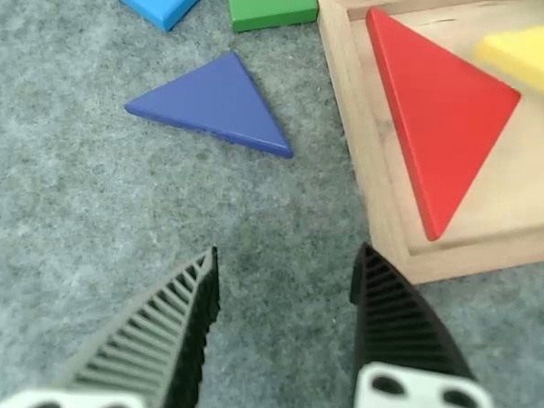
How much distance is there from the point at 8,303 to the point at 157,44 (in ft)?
0.298

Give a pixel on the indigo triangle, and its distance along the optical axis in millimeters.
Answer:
(214, 105), 127 millimeters

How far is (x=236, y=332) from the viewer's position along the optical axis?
11.5 cm

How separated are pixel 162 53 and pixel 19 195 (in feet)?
0.207

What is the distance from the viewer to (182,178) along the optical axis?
0.411 ft

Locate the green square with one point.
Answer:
(269, 4)

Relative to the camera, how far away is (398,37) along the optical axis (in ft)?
0.447

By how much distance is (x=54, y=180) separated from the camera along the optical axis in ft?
0.404

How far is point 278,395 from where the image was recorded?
0.365ft

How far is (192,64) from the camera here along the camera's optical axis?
13.5 cm

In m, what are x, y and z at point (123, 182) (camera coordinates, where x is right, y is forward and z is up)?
(-0.045, 0.124, 0.007)

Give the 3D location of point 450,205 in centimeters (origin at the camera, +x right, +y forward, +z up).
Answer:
(5.2, 12.3, -0.1)

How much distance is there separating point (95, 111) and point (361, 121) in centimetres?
8.3

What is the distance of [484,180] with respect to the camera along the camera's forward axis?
0.129 metres

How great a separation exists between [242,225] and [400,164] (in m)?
0.053

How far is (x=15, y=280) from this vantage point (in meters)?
0.116

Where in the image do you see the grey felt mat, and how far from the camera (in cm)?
[84, 223], 12.1 cm
